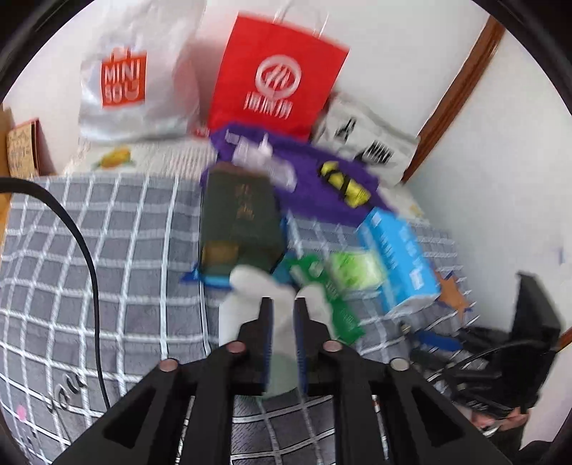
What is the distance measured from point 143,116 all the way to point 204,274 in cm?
28.9

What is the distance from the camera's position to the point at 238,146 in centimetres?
33.8

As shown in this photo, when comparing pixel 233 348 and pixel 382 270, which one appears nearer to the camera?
pixel 233 348

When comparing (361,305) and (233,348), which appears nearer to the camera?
(233,348)

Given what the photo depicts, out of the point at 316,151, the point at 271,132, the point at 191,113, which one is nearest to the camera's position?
the point at 191,113

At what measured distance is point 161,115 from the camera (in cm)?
28.1

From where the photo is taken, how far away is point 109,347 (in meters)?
0.136

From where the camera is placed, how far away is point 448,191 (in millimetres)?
605

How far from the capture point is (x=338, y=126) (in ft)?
1.475

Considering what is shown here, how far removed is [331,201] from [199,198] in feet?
0.752

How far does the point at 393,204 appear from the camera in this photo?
540mm

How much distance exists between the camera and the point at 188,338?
0.176 metres

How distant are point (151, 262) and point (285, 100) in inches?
15.10

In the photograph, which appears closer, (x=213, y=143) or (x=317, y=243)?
(x=317, y=243)

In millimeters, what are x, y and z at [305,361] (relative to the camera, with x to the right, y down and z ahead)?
(8, 41, 72)

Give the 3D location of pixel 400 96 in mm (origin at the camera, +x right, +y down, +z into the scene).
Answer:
(382, -489, 505)

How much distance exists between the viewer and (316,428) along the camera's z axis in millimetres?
161

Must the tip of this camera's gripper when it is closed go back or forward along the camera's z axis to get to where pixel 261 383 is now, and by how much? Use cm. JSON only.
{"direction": "back", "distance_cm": 6.7}

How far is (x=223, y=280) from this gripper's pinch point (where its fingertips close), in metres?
0.118

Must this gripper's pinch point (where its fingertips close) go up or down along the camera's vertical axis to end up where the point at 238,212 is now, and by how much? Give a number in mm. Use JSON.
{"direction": "up", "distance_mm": 71}

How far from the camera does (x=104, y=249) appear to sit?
0.618ft

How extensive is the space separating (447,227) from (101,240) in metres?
0.916

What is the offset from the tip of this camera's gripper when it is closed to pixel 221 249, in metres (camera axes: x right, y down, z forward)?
(-0.054, -0.034, 0.059)

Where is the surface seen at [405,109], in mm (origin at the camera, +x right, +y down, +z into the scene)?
(420, -473, 547)

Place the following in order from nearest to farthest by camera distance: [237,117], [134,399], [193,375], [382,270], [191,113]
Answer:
[134,399]
[193,375]
[382,270]
[191,113]
[237,117]

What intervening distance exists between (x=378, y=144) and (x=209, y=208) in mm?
479

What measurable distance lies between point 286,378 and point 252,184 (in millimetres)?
207
